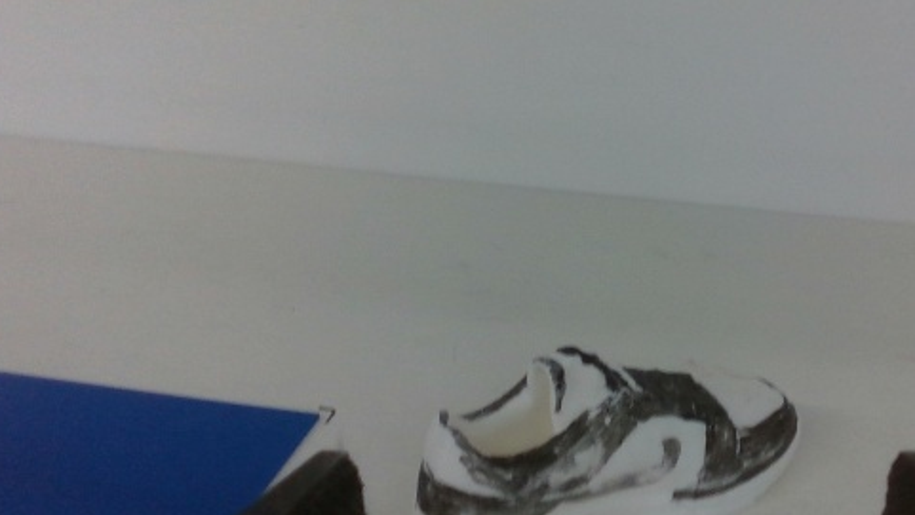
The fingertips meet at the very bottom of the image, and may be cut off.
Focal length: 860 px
fingertips to the shoe at [609, 447] under 40 cm?
Yes
